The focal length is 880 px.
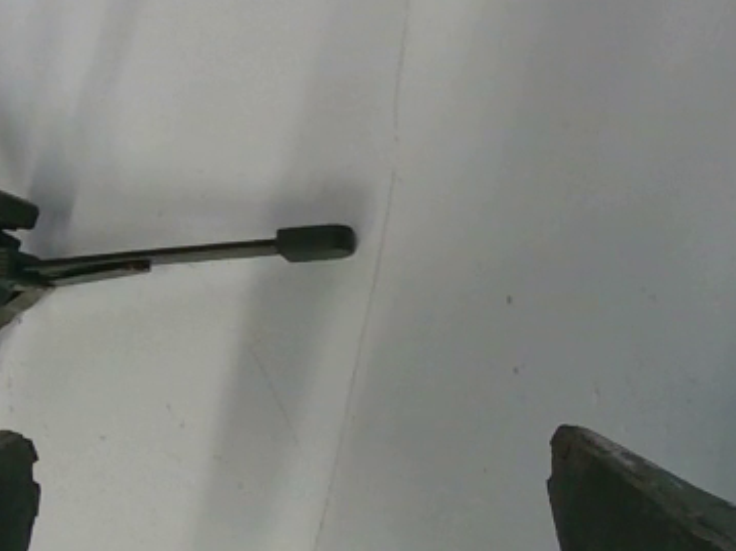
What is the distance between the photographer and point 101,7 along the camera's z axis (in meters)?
0.319

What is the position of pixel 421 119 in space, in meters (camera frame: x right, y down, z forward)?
(0.015, -0.045, 0.264)

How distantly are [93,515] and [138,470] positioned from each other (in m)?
0.023

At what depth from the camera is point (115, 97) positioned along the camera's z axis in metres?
0.308

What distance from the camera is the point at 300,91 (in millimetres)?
281

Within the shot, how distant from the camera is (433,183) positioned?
25.9 centimetres

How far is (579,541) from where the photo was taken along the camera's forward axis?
0.448ft

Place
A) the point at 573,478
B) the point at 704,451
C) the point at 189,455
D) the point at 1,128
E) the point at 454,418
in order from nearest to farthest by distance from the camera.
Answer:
the point at 573,478, the point at 704,451, the point at 454,418, the point at 189,455, the point at 1,128

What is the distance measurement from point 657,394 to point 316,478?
96 mm

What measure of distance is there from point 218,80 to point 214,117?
0.013 metres

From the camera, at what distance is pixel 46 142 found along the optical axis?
316 millimetres

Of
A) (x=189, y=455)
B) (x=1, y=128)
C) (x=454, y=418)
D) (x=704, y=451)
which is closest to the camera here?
(x=704, y=451)

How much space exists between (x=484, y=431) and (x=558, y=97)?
0.093m

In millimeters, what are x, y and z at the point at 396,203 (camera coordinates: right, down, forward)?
(8, -20, 262)

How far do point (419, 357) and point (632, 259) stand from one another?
0.204 feet

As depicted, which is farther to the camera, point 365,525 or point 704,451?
point 365,525

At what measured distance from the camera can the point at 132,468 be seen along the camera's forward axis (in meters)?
0.278

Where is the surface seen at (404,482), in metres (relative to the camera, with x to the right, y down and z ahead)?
(0.010, 0.058, 0.244)

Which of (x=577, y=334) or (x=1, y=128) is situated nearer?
(x=577, y=334)

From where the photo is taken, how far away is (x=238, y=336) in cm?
27.2

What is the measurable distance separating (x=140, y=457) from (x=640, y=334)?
0.156 m

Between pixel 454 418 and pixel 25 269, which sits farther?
pixel 25 269

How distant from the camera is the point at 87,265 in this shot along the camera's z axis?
10.92 inches
